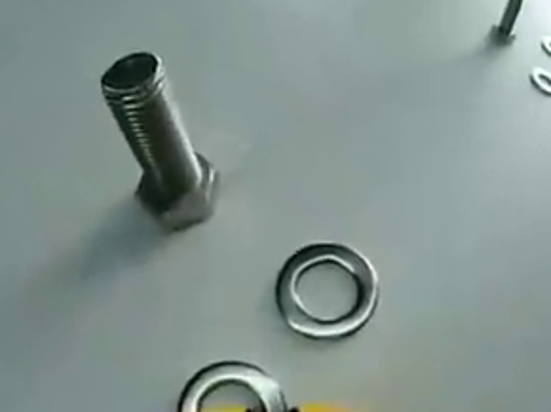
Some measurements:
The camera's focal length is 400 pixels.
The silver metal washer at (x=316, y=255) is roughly 3.6 centimetres across.
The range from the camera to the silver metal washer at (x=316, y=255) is 14.3 centimetres.
